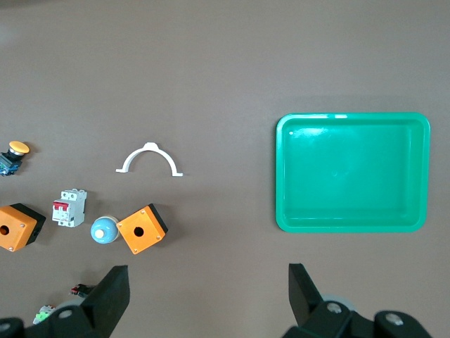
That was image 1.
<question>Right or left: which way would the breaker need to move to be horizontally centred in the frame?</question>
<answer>right</answer>
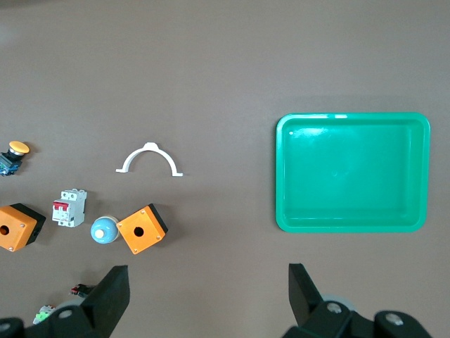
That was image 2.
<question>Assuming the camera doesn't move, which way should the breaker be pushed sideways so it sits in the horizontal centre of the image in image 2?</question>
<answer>right</answer>
